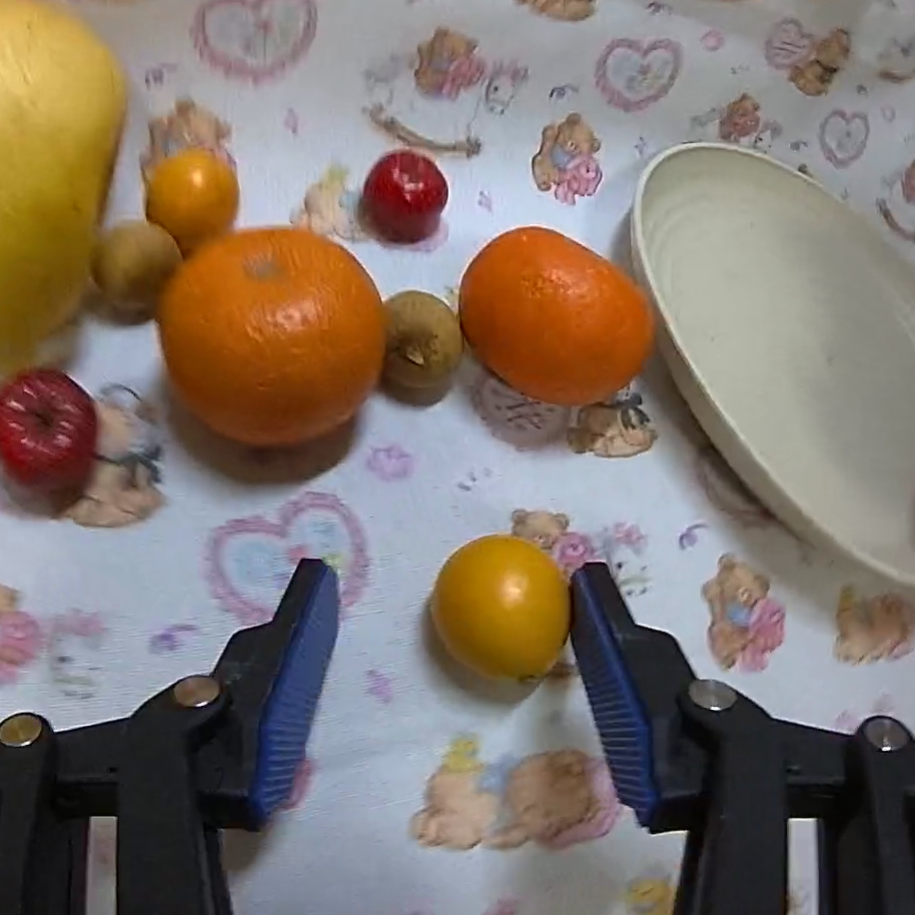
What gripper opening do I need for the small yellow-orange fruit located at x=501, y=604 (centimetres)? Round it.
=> 3cm
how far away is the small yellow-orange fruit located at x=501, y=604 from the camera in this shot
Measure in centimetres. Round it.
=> 11cm
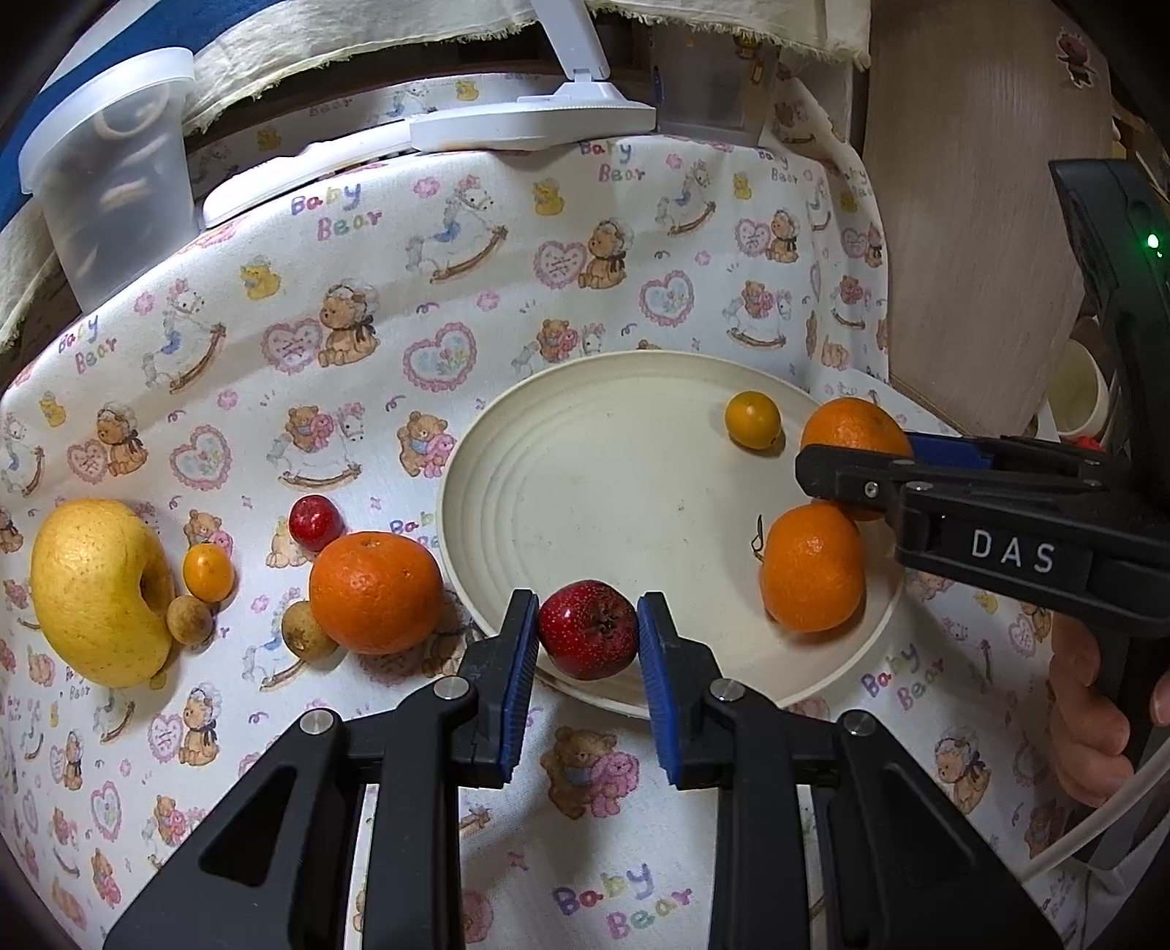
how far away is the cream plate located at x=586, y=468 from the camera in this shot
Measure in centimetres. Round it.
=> 21cm
